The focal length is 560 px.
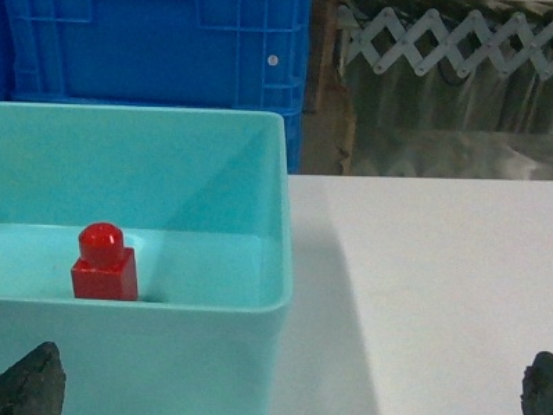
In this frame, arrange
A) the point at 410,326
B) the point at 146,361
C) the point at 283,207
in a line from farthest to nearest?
the point at 410,326 → the point at 283,207 → the point at 146,361

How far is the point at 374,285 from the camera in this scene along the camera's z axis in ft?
1.313

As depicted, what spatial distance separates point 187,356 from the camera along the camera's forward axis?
0.203 metres

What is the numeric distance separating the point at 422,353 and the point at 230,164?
0.189 metres

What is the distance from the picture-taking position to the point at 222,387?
214 mm

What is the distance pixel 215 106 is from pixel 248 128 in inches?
7.75

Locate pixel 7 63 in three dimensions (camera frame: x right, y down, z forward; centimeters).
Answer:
(-29.0, -15.6, 59.1)

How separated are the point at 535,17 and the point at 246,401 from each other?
1529mm

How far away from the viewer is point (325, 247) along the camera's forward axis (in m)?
0.440

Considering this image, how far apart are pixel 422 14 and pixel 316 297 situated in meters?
1.242

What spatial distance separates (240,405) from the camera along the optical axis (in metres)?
0.220

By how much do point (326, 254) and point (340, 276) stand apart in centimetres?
3.0

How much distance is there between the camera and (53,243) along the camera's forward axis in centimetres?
41.1

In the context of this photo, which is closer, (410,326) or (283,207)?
(283,207)

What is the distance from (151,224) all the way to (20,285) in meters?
0.112

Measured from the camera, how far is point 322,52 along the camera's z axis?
968 mm

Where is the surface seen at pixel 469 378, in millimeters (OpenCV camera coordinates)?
(110, 98, 320)

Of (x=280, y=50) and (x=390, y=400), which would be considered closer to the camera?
(x=390, y=400)

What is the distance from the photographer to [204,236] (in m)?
0.434

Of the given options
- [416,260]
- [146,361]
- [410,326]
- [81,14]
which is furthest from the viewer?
[81,14]

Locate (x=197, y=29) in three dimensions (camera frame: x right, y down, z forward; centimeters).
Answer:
(-7.9, -17.4, 55.5)

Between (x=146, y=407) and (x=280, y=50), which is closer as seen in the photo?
(x=146, y=407)

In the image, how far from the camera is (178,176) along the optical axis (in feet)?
1.380
